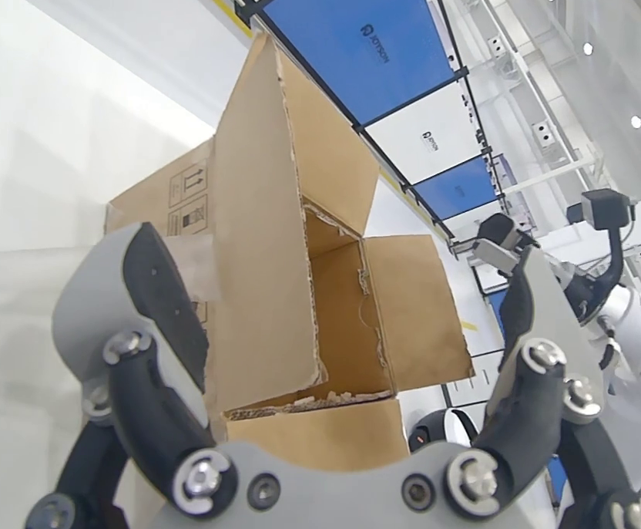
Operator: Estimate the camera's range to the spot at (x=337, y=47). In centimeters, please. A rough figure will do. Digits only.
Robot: 254
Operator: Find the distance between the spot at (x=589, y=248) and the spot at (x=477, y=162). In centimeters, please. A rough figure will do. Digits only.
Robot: 292
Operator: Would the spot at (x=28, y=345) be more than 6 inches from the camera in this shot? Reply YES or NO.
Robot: YES
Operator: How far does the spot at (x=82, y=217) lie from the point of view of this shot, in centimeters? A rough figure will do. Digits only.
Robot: 38
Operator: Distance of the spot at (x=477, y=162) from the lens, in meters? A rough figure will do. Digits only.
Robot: 4.11
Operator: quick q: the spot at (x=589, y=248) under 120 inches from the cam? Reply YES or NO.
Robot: NO
